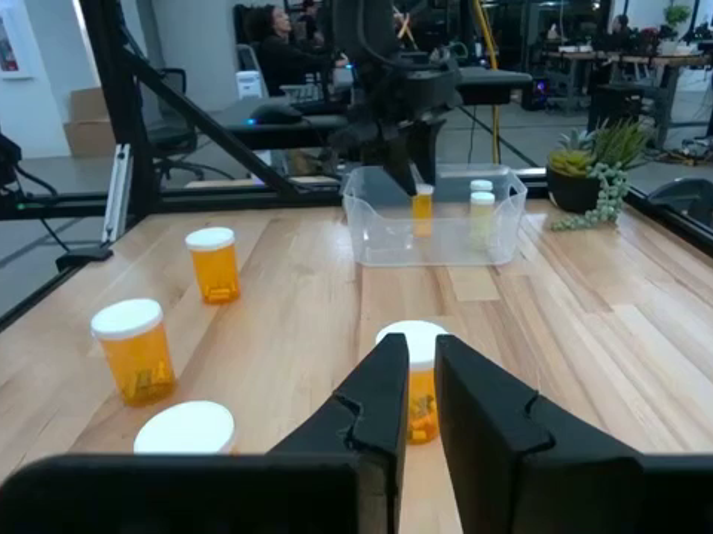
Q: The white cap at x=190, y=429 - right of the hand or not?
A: no
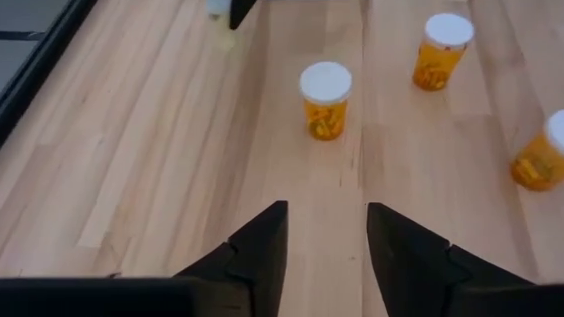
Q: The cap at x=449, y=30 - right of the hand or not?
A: yes
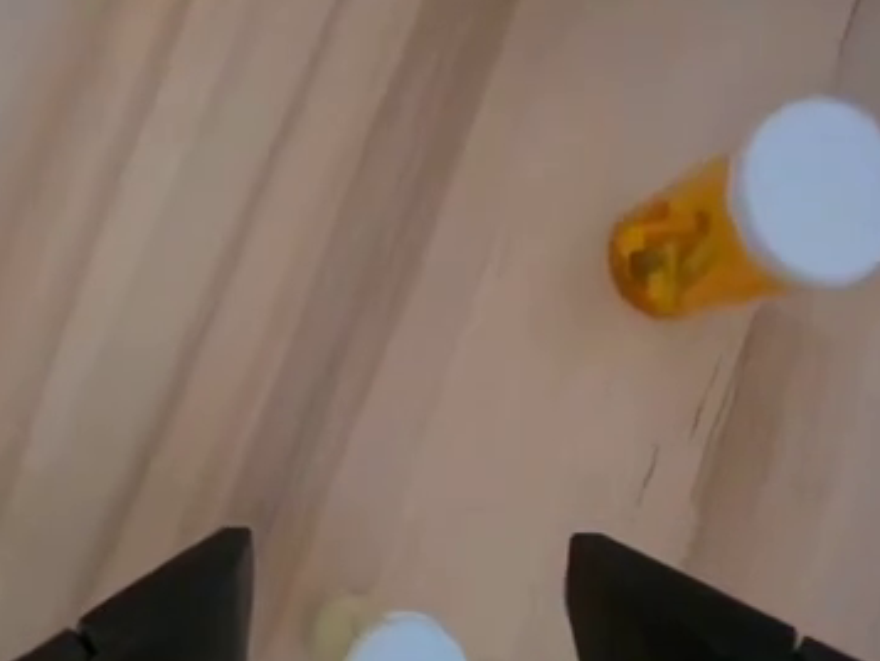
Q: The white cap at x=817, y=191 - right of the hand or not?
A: yes
